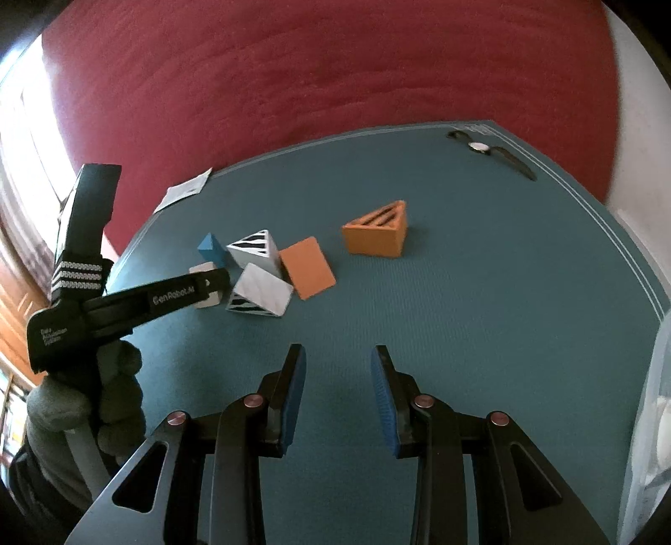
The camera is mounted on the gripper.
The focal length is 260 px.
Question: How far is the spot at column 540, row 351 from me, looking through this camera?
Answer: 12.1 cm

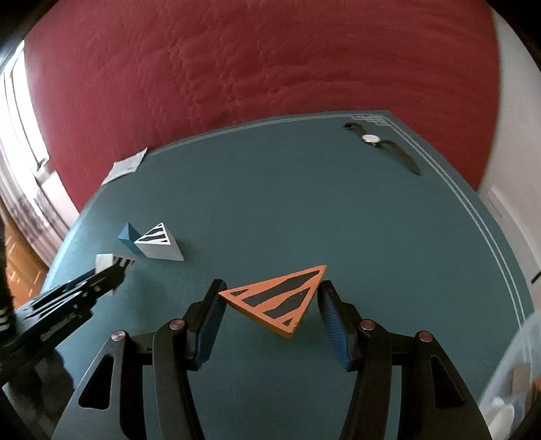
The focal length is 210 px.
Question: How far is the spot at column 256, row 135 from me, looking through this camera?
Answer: 37.6 cm

